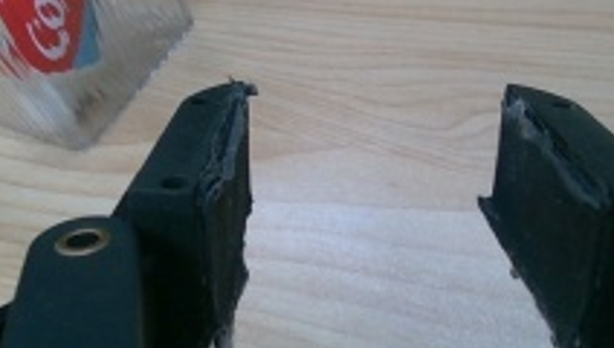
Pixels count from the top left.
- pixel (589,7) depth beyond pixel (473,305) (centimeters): 5.4
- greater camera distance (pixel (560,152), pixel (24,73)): pixel (24,73)
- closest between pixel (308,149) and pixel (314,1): pixel (308,149)
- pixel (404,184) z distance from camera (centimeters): 20.4
